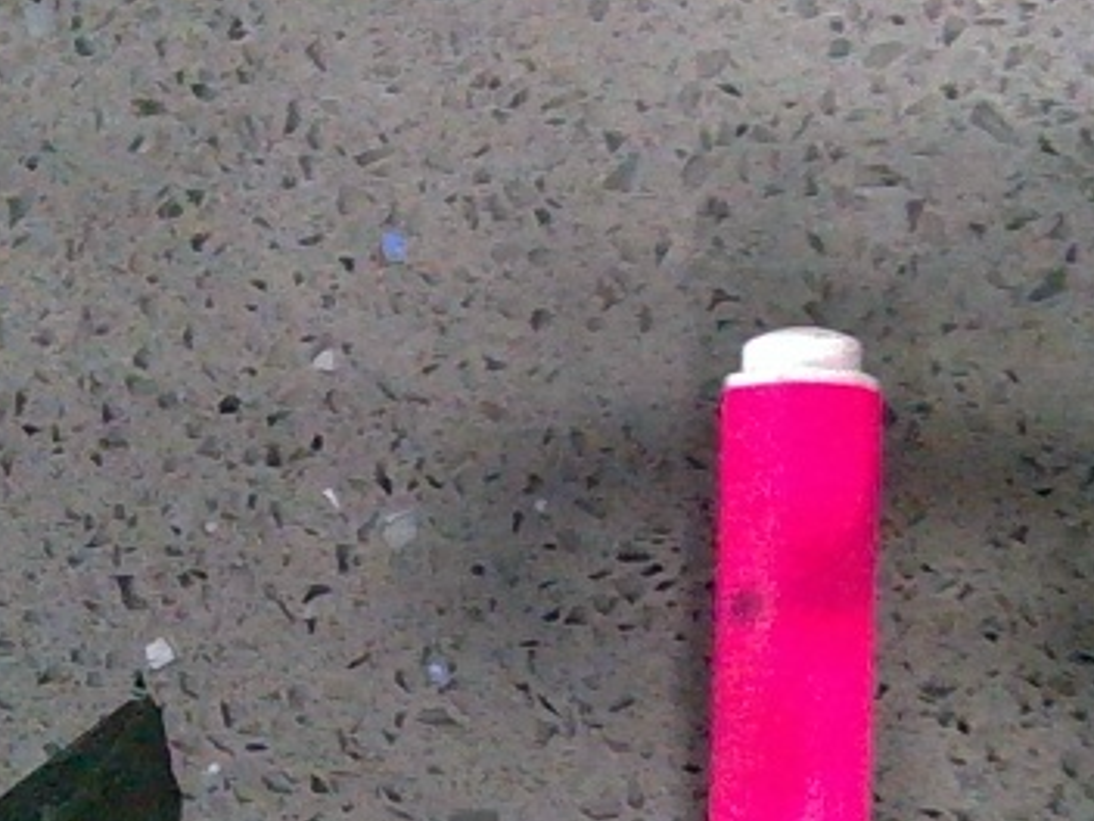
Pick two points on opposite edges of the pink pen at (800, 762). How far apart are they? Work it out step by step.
True span ≈ 1.6 cm
Opposite edges: (708, 760), (870, 765)
Span in the image = √((870 − 708)² + (765 − 760)²) = 162 px
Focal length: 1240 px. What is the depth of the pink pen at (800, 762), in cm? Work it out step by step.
Depth = focal length × true span / span in the image = 1240 × 1.6 / 162 = 12.2 cm
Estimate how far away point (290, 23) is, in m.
0.138
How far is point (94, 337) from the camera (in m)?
0.136
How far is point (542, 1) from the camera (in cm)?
13.7
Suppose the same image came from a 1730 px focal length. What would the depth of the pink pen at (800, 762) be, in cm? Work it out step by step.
Depth = focal length × true span / span in the image = 1730 × 1.6 / 162 = 17.1 cm
